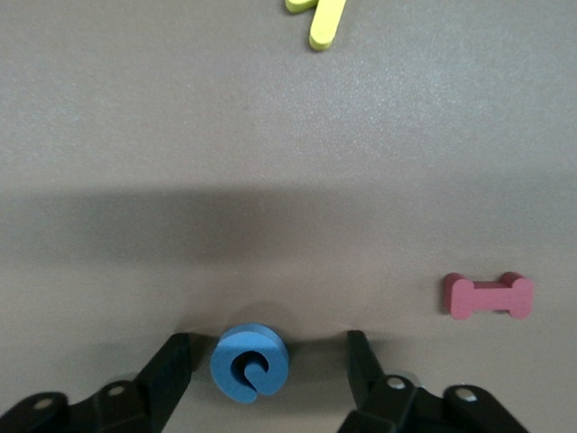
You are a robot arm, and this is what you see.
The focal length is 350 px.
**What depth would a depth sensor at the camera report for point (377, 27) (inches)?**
It's roughly 5.0 in from the lens.

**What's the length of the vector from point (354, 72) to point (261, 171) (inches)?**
Best guess: 2.0 in.

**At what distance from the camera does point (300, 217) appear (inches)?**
Around 5.4 in.

